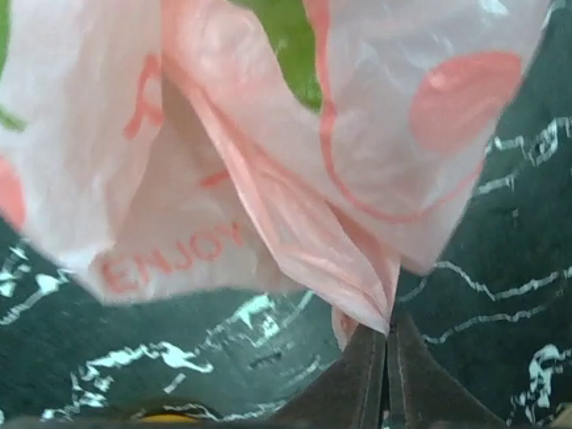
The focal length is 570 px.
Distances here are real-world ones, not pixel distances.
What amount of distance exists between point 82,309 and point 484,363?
170mm

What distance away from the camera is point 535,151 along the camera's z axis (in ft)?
0.709

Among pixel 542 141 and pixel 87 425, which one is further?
pixel 542 141

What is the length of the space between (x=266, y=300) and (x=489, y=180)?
0.338 feet

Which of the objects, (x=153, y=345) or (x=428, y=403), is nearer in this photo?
(x=428, y=403)

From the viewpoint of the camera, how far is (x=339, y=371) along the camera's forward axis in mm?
100

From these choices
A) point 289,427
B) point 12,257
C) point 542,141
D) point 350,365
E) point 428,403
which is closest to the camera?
point 289,427

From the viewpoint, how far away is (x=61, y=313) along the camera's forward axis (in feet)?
0.800

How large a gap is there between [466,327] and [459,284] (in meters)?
0.020

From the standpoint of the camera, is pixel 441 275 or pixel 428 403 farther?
pixel 441 275

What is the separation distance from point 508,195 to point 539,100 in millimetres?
39

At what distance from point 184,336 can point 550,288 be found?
0.156 m

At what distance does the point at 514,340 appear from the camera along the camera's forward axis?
23.6cm

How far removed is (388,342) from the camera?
115mm

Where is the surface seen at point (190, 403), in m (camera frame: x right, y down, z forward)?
(-0.040, 0.081, 0.251)

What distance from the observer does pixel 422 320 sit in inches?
9.32

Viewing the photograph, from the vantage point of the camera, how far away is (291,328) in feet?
0.789

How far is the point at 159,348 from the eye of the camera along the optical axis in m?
0.246

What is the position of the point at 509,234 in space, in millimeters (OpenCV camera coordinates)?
(93, 8, 225)

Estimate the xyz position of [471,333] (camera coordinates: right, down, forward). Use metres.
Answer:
(0.080, 0.052, 0.237)

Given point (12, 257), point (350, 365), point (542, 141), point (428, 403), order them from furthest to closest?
point (12, 257) > point (542, 141) > point (350, 365) > point (428, 403)

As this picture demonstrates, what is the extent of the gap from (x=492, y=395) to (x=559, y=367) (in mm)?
33

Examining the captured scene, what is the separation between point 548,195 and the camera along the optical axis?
0.220 meters
